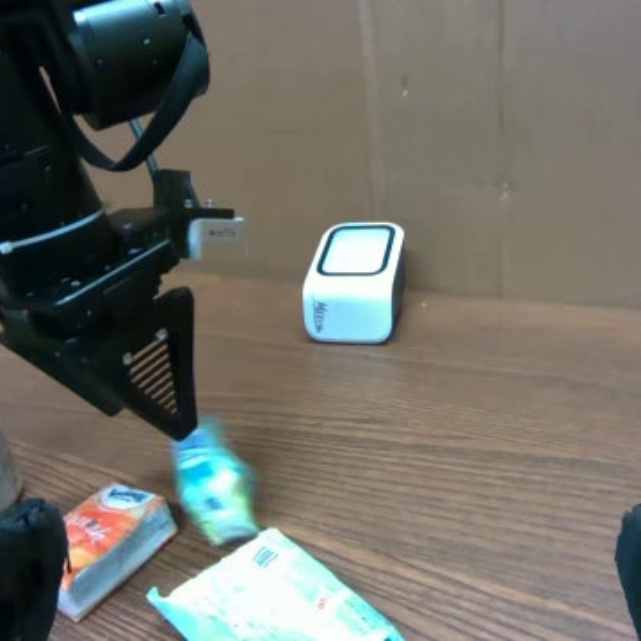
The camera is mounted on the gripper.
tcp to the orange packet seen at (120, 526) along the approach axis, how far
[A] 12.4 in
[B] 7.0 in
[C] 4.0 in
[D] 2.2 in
[B] 7.0 in
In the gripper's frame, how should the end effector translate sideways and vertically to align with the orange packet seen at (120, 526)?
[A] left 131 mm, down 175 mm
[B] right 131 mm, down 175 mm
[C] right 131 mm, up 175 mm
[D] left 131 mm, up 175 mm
[A] left 131 mm, down 175 mm
